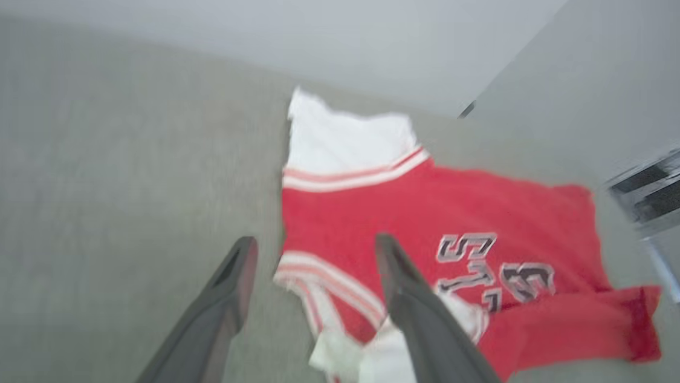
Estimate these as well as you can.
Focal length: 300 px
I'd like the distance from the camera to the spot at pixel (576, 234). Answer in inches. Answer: 15.2
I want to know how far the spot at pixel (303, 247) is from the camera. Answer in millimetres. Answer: 228
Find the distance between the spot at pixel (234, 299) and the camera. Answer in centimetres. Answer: 7.8
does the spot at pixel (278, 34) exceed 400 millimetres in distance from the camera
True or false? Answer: true
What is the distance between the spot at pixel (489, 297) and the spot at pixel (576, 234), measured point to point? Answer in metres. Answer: 0.203
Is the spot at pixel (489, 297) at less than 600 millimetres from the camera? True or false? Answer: true
